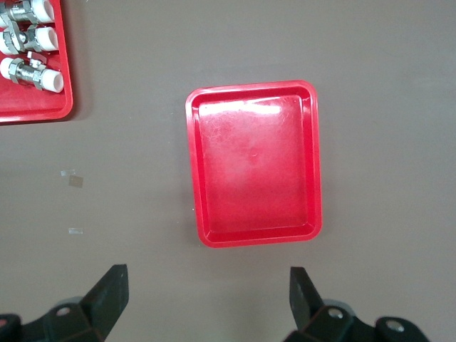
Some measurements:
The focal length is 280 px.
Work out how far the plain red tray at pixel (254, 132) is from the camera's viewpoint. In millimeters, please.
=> Estimated at 582 mm.
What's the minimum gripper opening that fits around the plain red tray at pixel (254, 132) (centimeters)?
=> roughly 26.0 cm
